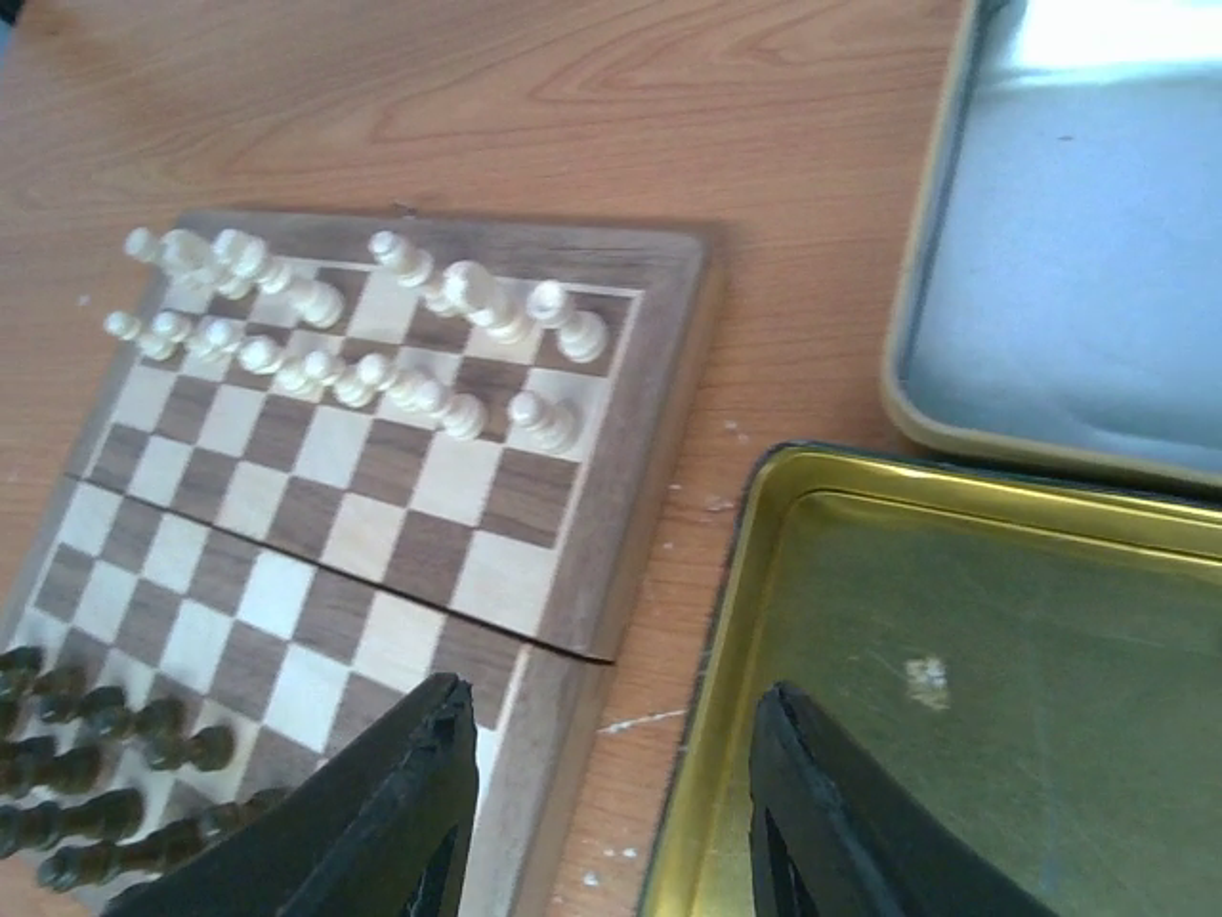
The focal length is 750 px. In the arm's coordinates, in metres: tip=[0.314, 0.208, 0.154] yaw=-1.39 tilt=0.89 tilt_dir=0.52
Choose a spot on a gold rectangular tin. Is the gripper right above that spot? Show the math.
Gold rectangular tin: pixel (1062, 600)
Going straight down, the gripper lands at: (809, 715)
Offset right in the picture ≈ 0.069 m
Offset up in the picture ≈ 0.028 m
Picture right, in the arm's axes = (cos(yaw), sin(yaw)) = (cos(-1.39), sin(-1.39)) = (0.180, -0.984)
Picture up, in the arm's axes = (-sin(yaw), cos(yaw)) = (0.984, 0.180)
Move = offset right × picture right + offset up × picture up = 0.069 × (0.180, -0.984) + 0.028 × (0.984, 0.180) = (0.040, -0.063) m
New position = tip + move = (0.314, 0.208) + (0.040, -0.063) = (0.354, 0.145) m
Length of the move = √(0.040² + (-0.063)²) = 0.075 m
Lined up (within 0.02 m)? 0.075 ≥ 0.02, so no
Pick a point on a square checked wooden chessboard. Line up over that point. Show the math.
Square checked wooden chessboard: pixel (503, 533)
Going straight down, the gripper lands at: (809, 715)
Offset right in the picture ≈ -0.090 m
Offset up in the picture ≈ 0.057 m
Picture right, in the arm's axes = (cos(yaw), sin(yaw)) = (cos(-1.39), sin(-1.39)) = (0.180, -0.984)
Picture up, in the arm's axes = (-sin(yaw), cos(yaw)) = (0.984, 0.180)
Move = offset right × picture right + offset up × picture up = -0.090 × (0.180, -0.984) + 0.057 × (0.984, 0.180) = (0.040, 0.099) m
New position = tip + move = (0.314, 0.208) + (0.040, 0.099) = (0.354, 0.307) m
Length of the move = √(0.040² + 0.099²) = 0.107 m
Lined up before moving (within 0.02 m)? 0.107 ≥ 0.02, so no
